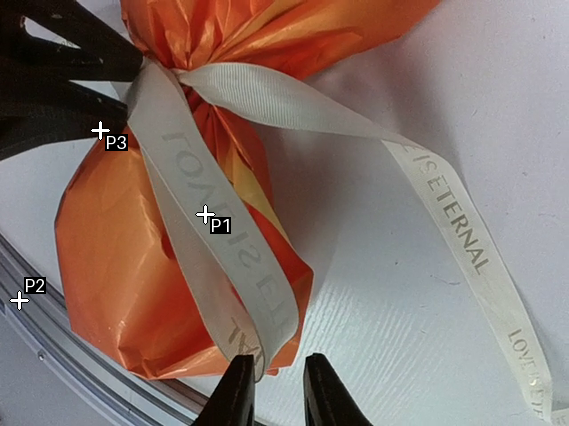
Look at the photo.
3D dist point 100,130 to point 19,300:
300 millimetres
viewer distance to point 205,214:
94 millimetres
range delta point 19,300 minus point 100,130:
155 millimetres
